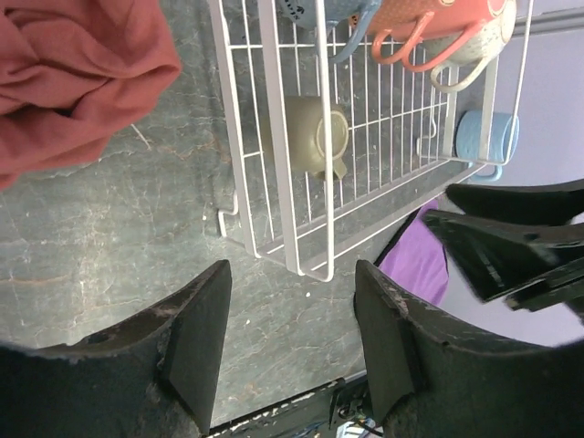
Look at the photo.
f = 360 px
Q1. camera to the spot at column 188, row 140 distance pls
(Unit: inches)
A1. 12.1 inches

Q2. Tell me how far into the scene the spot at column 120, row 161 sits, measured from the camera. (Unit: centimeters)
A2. 27.2 centimeters

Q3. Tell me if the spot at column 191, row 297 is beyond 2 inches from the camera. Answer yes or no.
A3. yes

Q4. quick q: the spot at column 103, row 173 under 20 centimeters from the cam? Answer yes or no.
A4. no

